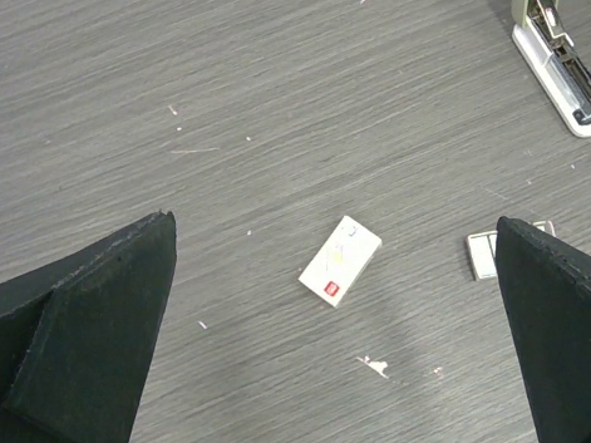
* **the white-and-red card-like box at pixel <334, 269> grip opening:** 3.0 cm
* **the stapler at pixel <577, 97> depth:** 39.3 cm
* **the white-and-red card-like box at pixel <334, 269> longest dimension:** 5.4 cm
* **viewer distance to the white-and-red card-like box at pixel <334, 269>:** 36.0 cm
